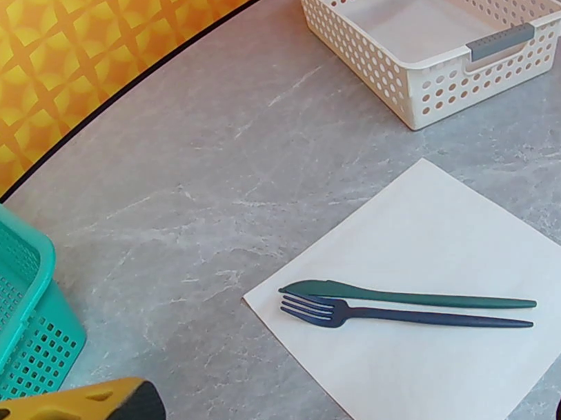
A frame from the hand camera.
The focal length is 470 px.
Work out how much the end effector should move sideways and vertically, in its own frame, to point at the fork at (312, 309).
1.2 cm to the left, 15.1 cm down

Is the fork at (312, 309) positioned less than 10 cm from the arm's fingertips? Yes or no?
no

